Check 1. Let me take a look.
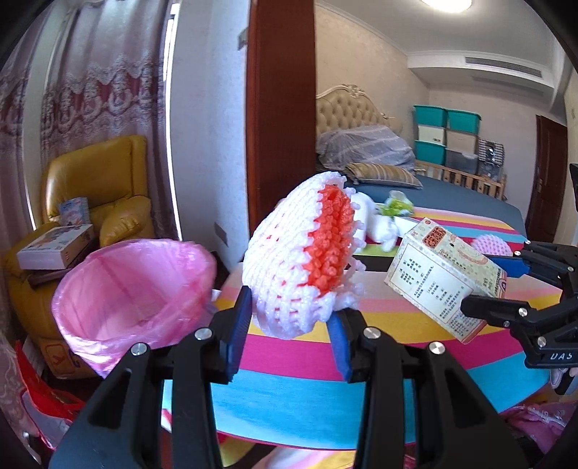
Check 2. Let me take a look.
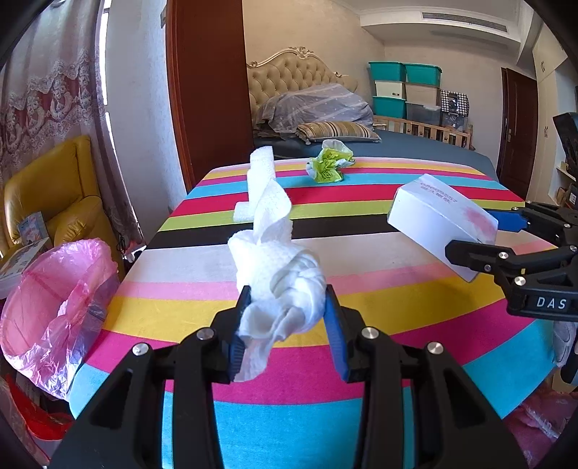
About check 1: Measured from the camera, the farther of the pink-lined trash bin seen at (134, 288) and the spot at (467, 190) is the spot at (467, 190).
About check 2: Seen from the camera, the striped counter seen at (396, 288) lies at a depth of 0.176 m.
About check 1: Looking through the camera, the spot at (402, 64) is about 2.484 m away.
